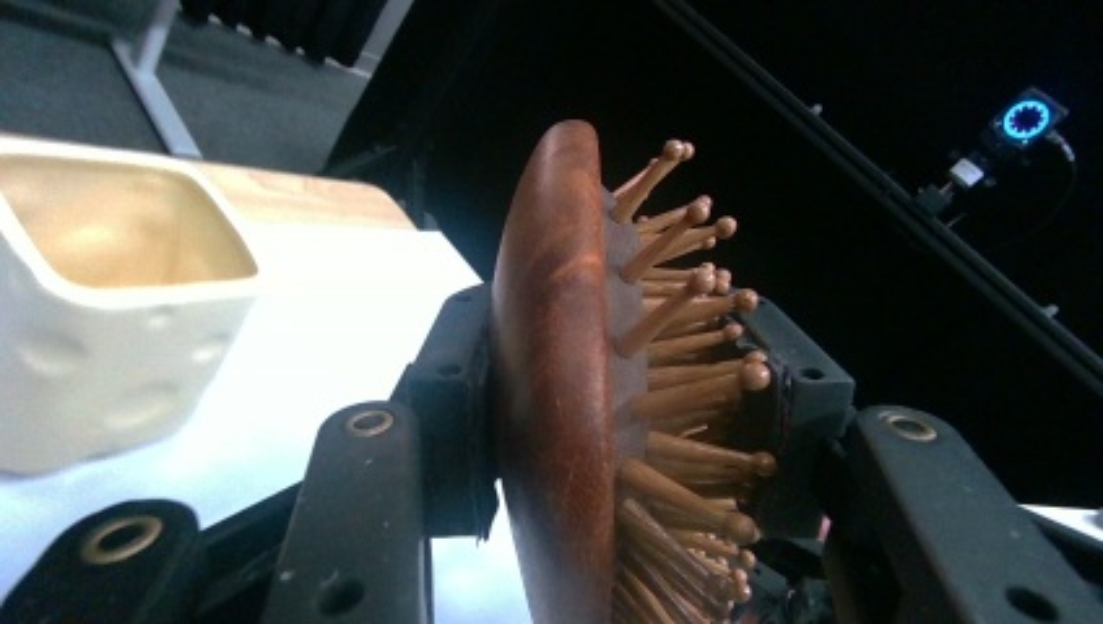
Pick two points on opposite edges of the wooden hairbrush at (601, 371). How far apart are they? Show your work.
True size: about 3.9 cm
Opposite edges: (499, 375), (764, 366)
Size in the image = sqrt((764 - 499)^2 + (375 - 366)^2) = 265 px
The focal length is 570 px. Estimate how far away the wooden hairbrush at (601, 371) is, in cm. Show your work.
Distance = focal length * true size / size in the image = 570 * 3.9 / 265 = 8.4 cm
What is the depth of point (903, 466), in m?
0.064
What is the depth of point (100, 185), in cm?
23.3
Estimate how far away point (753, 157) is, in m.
1.072
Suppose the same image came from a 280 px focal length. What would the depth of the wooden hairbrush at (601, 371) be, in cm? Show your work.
Distance = focal length * true size / size in the image = 280 * 3.9 / 265 = 4.1 cm
